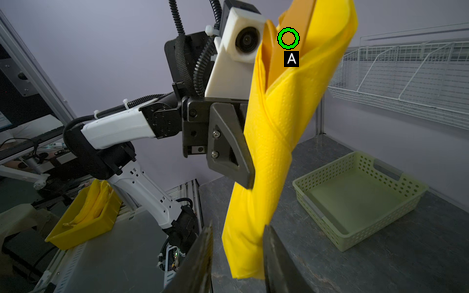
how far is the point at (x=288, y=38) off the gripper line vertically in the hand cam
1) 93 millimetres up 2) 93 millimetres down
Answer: 1
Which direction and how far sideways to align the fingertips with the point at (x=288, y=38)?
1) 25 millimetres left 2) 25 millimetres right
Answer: 2
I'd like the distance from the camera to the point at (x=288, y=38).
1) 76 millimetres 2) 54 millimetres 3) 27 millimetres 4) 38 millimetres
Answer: 1
